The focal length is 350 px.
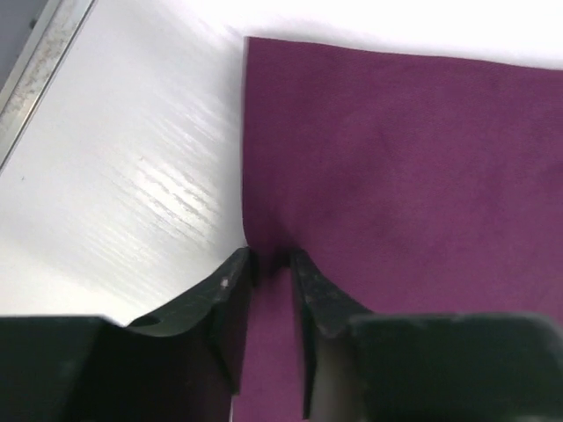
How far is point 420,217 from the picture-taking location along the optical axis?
5.58 inches

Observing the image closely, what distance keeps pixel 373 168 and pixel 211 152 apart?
0.06 metres

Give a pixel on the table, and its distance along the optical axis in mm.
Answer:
(158, 184), 138 mm

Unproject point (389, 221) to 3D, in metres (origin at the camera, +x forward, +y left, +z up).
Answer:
(0.142, -0.043, -0.002)

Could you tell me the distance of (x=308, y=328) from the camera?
65mm

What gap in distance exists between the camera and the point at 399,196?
0.452 feet

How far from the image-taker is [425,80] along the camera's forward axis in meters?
0.12

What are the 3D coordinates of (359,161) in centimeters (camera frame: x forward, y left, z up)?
(13.2, -2.9, 2.1)

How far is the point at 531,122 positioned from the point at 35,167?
0.630 ft

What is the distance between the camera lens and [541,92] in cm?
12.5

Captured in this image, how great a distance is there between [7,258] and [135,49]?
10.5 cm

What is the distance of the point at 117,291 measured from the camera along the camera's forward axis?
154mm

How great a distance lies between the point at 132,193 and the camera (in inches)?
5.48

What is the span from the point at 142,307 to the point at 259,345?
5.7 centimetres

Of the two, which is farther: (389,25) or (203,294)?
(389,25)

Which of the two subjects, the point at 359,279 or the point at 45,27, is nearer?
the point at 45,27

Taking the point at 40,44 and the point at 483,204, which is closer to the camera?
the point at 40,44

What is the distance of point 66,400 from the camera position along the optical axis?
30mm
